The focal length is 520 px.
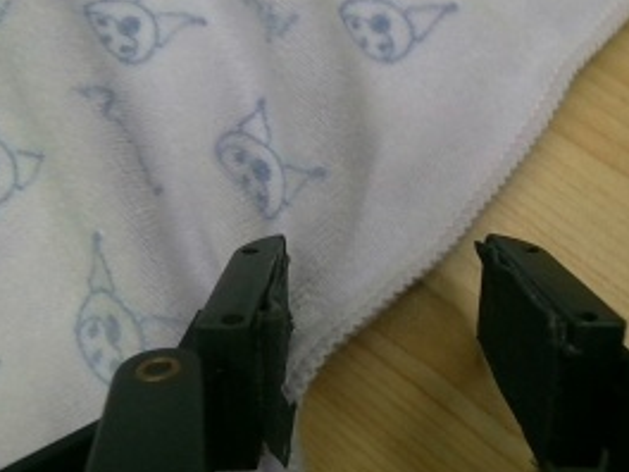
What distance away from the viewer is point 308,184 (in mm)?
130

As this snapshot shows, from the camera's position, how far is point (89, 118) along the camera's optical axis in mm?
138

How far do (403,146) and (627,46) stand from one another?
8.0 centimetres

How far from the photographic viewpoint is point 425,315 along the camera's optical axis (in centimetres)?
13.3

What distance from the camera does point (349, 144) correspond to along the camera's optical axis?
0.441 ft

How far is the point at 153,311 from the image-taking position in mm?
118

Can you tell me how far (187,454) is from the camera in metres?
0.055

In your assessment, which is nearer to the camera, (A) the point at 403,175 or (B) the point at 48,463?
(B) the point at 48,463

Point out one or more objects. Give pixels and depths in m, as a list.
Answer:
- towel (75, 134): 0.136 m

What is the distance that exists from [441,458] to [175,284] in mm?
82

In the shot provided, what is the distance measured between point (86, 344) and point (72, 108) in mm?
62

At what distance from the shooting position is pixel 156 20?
146mm

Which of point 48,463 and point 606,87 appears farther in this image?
point 606,87

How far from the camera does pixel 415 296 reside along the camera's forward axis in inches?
5.18

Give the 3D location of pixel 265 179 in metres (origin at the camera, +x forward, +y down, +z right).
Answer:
(0.132, -0.014, -0.012)

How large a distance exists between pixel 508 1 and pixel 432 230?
0.073 meters

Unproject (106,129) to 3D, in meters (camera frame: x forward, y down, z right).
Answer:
(0.137, -0.028, -0.054)

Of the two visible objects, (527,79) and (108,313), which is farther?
(527,79)
